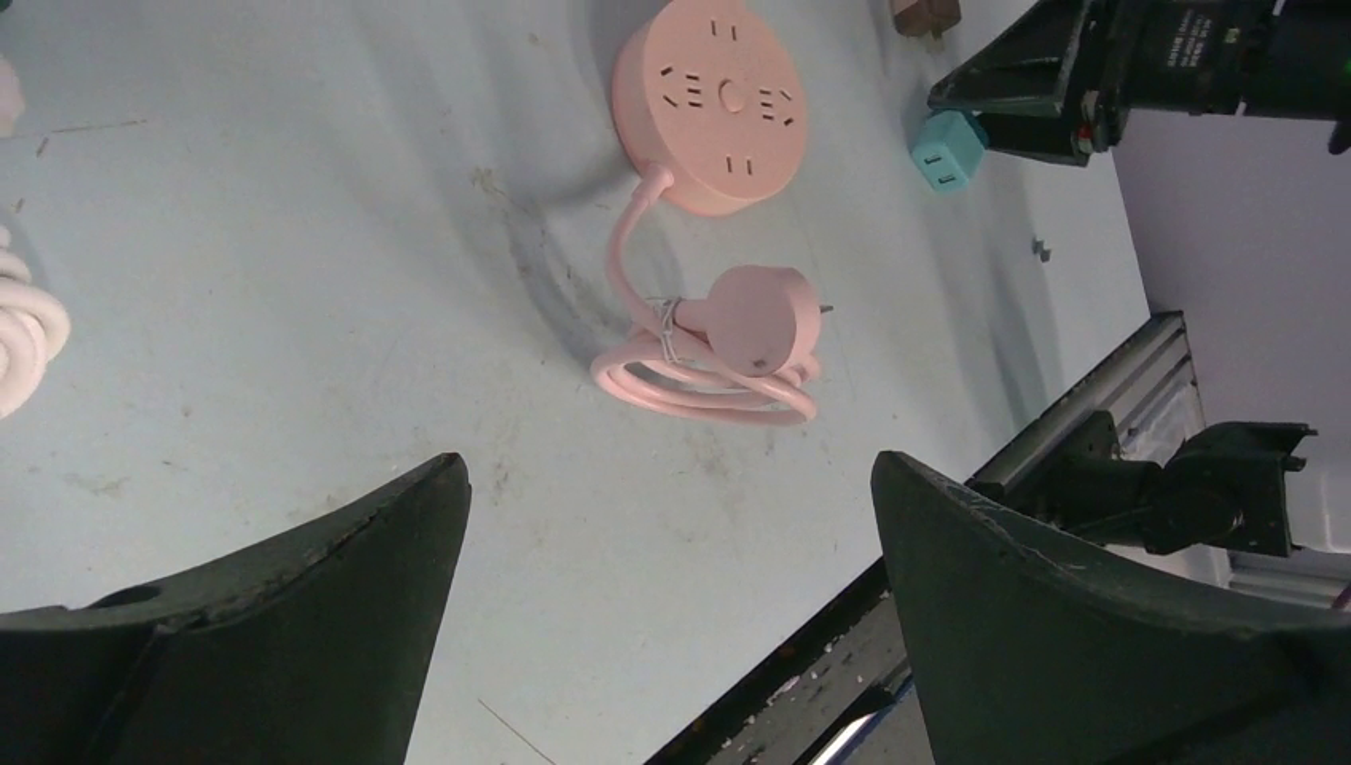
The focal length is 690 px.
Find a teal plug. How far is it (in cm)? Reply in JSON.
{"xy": [950, 147], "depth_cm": 44.3}
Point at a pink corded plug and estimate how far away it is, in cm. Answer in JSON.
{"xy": [728, 343], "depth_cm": 22.5}
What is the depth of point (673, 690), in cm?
32.3
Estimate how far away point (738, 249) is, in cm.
36.3
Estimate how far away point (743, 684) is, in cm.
35.0
